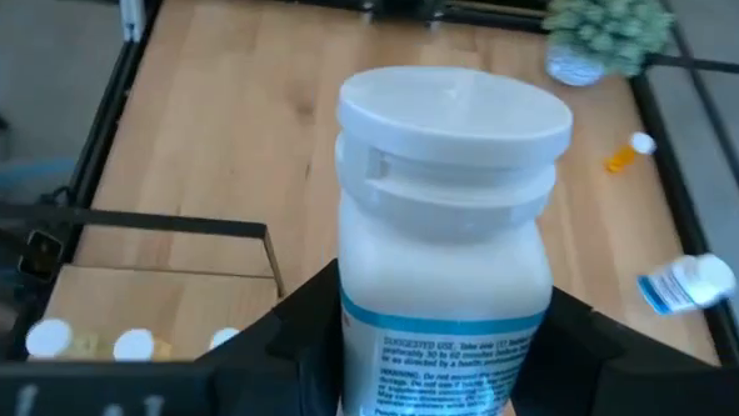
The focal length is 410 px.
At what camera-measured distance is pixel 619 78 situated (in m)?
0.625

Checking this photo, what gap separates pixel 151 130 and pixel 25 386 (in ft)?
1.715

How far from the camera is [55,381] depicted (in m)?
0.034

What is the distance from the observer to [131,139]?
1.575 feet

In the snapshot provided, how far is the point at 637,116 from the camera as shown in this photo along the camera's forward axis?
0.596 metres

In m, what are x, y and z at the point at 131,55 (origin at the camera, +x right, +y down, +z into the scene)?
(-0.314, -0.201, 0.528)

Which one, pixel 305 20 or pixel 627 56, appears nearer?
pixel 627 56

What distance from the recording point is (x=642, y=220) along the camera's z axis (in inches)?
20.51

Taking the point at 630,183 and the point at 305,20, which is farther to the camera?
the point at 305,20

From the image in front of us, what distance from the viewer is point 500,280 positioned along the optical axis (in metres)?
0.067

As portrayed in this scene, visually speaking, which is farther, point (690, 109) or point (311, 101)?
point (690, 109)

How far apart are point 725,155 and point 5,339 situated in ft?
7.769

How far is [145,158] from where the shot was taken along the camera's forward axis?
47.2 cm

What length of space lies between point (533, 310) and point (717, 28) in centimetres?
285.5

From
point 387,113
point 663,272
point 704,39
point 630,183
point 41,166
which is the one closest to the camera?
point 387,113

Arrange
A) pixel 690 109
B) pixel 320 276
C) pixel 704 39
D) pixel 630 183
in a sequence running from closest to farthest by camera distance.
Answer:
1. pixel 320 276
2. pixel 630 183
3. pixel 690 109
4. pixel 704 39

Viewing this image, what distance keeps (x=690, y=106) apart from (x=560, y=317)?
233.9 cm

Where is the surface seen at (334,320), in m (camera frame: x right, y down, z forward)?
(-0.007, 0.021, 0.076)

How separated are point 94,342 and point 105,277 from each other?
59 mm

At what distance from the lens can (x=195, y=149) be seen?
19.05 inches

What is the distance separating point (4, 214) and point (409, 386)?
11.62 inches

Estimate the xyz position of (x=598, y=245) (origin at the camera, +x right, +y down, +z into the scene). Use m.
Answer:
(0.287, 0.047, 0.498)

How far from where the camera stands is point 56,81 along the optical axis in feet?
4.566
